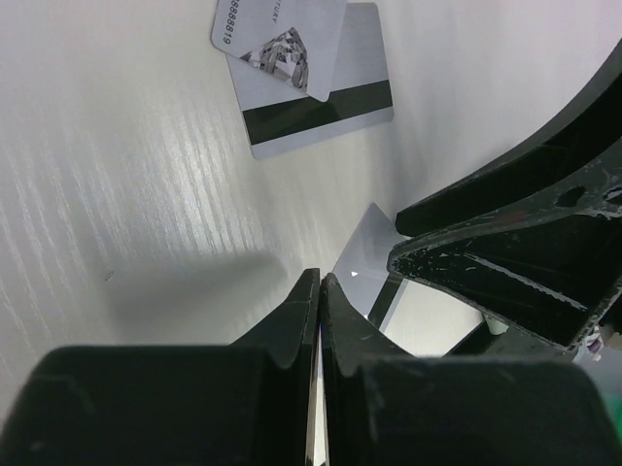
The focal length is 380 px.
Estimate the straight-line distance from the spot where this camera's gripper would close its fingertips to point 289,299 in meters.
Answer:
0.038

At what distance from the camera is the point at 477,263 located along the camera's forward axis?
0.513ft

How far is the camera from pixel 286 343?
8.0cm

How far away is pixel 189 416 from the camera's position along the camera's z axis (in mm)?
31

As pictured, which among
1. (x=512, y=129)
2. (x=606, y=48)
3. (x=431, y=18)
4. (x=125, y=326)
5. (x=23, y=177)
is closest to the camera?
(x=23, y=177)

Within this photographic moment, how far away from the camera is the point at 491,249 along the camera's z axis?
15.1 centimetres

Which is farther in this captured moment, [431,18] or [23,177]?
[431,18]

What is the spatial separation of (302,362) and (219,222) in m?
0.083

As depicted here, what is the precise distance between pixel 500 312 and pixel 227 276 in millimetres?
113

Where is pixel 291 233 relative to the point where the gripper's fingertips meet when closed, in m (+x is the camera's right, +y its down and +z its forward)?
(-0.011, -0.019, 0.010)

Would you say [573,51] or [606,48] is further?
[606,48]

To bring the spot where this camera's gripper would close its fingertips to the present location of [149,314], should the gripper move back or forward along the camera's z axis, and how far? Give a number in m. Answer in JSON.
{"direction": "back", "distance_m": 0.024}

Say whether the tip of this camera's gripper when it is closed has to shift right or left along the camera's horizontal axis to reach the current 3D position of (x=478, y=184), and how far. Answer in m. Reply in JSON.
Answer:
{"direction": "right", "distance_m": 0.074}

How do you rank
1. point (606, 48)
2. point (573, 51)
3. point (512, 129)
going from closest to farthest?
point (512, 129), point (573, 51), point (606, 48)

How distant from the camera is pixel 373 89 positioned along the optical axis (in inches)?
7.13

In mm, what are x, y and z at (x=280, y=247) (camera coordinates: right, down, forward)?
(-15, 5, 156)

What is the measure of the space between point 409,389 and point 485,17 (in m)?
0.275

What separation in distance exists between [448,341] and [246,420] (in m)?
0.244

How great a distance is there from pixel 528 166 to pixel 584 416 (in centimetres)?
15.6

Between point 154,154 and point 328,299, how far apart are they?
72 mm

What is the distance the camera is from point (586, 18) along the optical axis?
1.151 feet

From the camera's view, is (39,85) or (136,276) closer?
(39,85)

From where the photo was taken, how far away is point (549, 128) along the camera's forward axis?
0.160 metres

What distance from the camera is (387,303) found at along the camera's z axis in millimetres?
205

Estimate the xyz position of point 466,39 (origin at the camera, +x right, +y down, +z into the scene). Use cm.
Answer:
(9.1, -11.8, 22.8)

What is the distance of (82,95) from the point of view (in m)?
0.107

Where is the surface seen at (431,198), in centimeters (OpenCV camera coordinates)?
(5.7, -1.7, 18.7)
